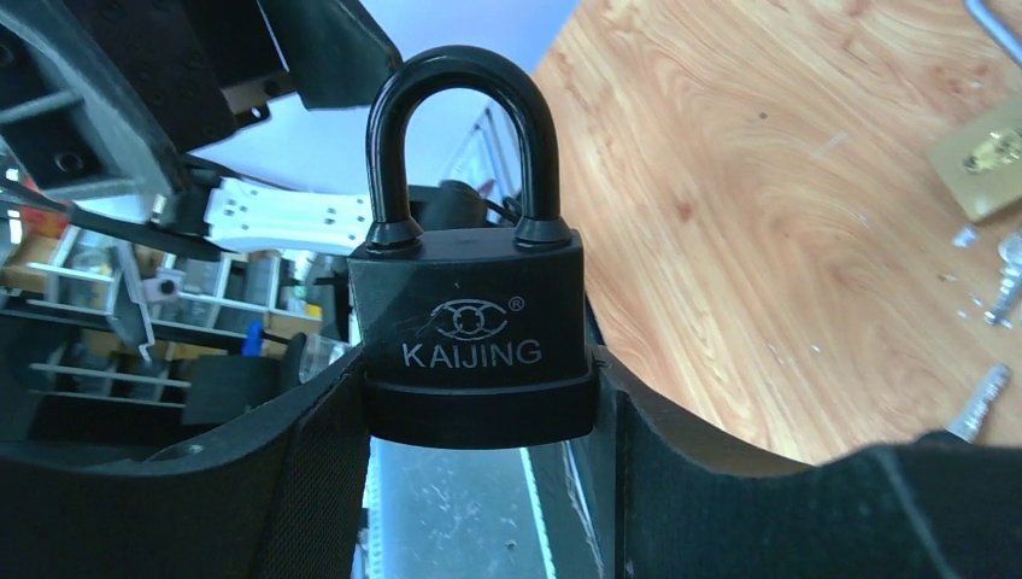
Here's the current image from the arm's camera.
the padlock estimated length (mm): 84
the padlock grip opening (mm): 51
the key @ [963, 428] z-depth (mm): 227
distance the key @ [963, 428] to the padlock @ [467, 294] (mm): 248
